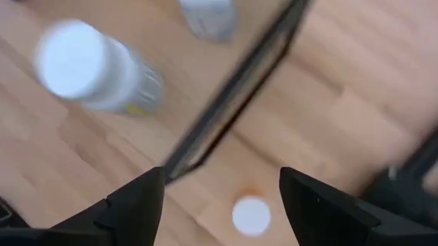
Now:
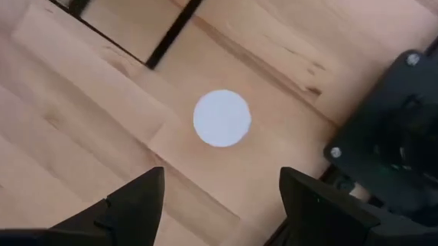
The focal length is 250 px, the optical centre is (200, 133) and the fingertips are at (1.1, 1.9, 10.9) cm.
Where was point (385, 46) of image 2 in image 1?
[374, 154]
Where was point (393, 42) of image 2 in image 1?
[379, 152]
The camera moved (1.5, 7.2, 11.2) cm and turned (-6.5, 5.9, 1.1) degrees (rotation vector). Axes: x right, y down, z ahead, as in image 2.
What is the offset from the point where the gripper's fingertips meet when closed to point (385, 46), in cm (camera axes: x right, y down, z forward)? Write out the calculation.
In image 1: (374, 154)
Lens distortion: small
With the camera's turn undone = (374, 154) rotated by (6.5, -5.9, -1.1) degrees = (338, 122)
Parallax in y = 122 - 46 = 76 px
Pixels from centre = 122 - 133 = -11 px
Depth = (focal length × move down - pixels from centre × move ahead) / parallax = (250 × 7.2 - (-11) × 11.2) / 76 = (1800 - (-123.2)) / 76 = 1923.2 / 76 = 25.3 cm
Right of the camera ≈ 19.1 cm
Down from the camera ≈ -9.0 cm
From the fingertips = (right, down, depth) - fingertips = (19.1, -9.0, 25.3) - (1.1, 1.9, 10.9) = (18.0, -10.9, 14.4) cm
Between the fingers? no
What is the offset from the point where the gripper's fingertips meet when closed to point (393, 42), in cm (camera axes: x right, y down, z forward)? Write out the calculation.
In image 1: (379, 152)
Lens distortion: small
With the camera's turn undone = (379, 152) rotated by (6.5, -5.9, -1.1) degrees = (342, 120)
Parallax in y = 120 - 42 = 78 px
Pixels from centre = 120 - 133 = -13 px
Depth = (focal length × move down - pixels from centre × move ahead) / parallax = (250 × 7.2 - (-13) × 11.2) / 78 = (1800 - (-145.6)) / 78 = 1945.6 / 78 = 24.9 cm
Right of the camera ≈ 19.5 cm
Down from the camera ≈ -9.3 cm
From the fingertips = (right, down, depth) - fingertips = (19.5, -9.3, 24.9) - (1.1, 1.9, 10.9) = (18.4, -11.2, 14.0) cm
Between the fingers? no
